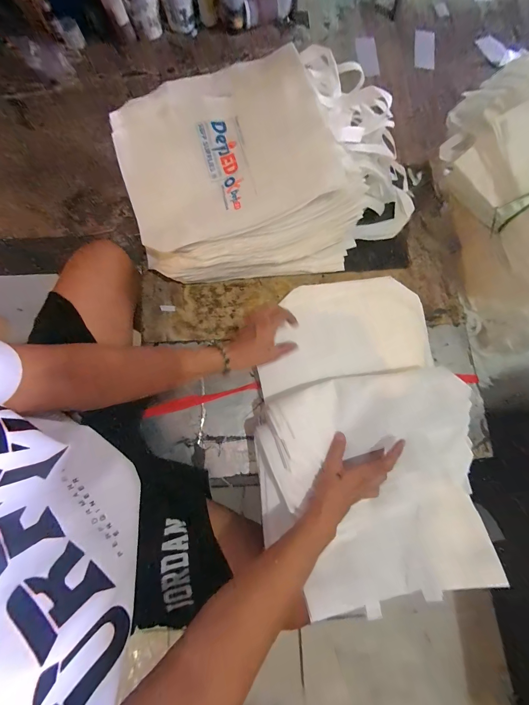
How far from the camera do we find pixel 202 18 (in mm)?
1444

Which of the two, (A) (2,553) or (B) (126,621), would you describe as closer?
(A) (2,553)

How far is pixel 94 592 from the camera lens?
9.55 inches

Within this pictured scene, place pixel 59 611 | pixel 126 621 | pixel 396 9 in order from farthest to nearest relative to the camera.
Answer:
pixel 396 9, pixel 126 621, pixel 59 611

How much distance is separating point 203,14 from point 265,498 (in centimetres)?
221.7

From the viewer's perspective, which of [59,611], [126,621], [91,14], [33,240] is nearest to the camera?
[59,611]

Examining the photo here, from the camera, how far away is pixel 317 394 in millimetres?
526

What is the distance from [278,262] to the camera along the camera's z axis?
642 mm

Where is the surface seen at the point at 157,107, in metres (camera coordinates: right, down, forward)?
(-0.229, -0.527, 0.602)

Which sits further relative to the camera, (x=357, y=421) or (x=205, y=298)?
(x=205, y=298)

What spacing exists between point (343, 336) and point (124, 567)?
50.7 cm

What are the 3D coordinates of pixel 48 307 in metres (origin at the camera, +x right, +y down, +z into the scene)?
(-0.402, -0.084, 0.520)

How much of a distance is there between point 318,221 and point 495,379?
82.6 cm

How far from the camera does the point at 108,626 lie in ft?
0.818

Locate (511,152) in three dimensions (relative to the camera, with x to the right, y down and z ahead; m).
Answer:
(0.528, -0.428, 0.598)

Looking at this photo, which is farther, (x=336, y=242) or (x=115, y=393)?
(x=336, y=242)

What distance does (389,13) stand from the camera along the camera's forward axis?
5.058 ft

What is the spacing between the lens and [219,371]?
0.457 meters

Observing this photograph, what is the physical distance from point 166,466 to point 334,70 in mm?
887

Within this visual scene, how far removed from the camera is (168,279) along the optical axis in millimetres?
666

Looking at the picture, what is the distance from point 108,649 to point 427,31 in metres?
2.550

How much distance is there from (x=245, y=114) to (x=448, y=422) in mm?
729

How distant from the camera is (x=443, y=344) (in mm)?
653
